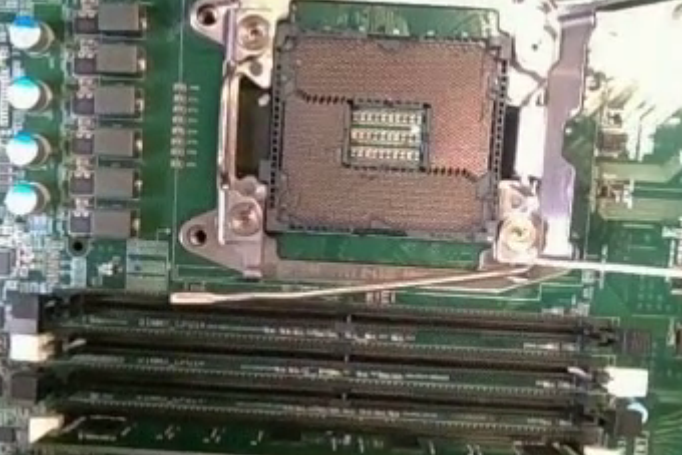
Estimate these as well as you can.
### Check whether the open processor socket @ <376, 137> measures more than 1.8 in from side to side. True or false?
true

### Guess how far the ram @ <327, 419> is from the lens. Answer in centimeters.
21.0 cm

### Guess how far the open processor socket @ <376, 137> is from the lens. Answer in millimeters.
202 mm

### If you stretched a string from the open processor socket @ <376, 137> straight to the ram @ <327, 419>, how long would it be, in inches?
2.9 in

